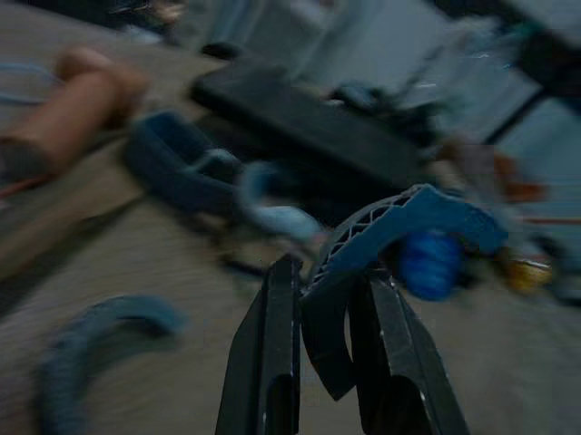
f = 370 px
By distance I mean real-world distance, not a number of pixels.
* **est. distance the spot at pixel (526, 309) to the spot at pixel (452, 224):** 43.8 cm.
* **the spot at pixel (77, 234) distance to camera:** 21.2 cm.
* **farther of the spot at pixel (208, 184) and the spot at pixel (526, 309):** The spot at pixel (526, 309).
